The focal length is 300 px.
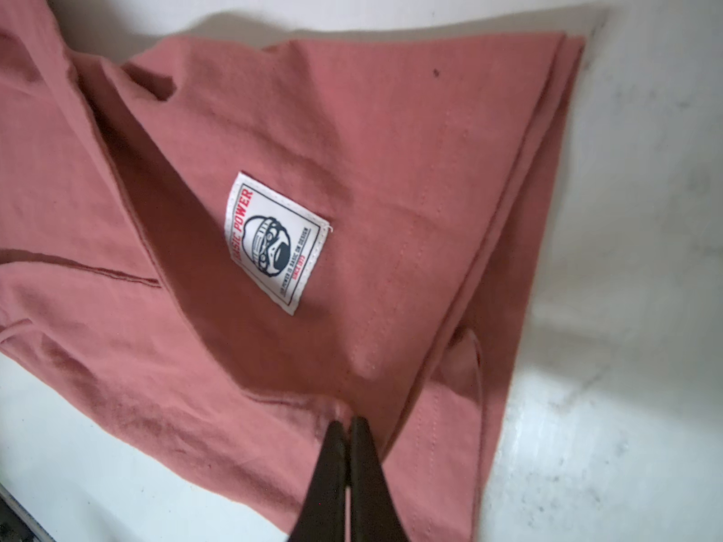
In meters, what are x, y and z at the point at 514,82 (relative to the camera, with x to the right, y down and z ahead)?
(0.045, -0.053, 0.091)

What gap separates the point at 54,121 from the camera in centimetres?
17.2

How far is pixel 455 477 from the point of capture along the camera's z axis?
0.126 m

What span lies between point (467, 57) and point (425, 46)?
0.53 inches

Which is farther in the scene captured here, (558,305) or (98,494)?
(98,494)

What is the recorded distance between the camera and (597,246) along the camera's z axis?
0.318 ft

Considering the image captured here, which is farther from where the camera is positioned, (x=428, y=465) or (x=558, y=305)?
(x=428, y=465)

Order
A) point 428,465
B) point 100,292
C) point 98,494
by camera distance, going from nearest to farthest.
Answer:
point 428,465 < point 100,292 < point 98,494

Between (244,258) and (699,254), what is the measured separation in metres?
0.155

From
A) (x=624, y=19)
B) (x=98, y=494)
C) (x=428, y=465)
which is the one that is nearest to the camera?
(x=624, y=19)

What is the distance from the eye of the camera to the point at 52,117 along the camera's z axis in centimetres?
17.2

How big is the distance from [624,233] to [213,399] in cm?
19.3

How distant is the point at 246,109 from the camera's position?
0.115 m

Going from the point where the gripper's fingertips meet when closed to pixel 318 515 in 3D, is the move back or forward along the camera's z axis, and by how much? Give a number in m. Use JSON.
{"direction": "back", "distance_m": 0.035}

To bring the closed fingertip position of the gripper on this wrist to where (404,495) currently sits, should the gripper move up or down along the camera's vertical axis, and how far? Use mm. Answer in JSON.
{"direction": "down", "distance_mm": 43}

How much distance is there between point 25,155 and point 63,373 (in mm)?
149

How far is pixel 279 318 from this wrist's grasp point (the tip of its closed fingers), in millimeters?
57

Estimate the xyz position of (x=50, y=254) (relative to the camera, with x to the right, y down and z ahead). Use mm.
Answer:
(-225, -11, 207)

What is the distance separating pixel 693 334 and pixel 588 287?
2.8 centimetres

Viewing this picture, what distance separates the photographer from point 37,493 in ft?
1.088

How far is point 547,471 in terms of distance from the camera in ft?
0.381

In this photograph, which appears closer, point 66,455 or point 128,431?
point 128,431

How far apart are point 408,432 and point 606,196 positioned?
0.106 m

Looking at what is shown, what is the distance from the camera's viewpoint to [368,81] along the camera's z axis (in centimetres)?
10.2

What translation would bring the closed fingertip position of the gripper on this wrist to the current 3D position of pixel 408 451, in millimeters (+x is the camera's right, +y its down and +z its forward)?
(26, 23, 36)

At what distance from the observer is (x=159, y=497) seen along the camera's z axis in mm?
224

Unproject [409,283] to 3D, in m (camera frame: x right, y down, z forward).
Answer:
(0.017, 0.004, 0.110)
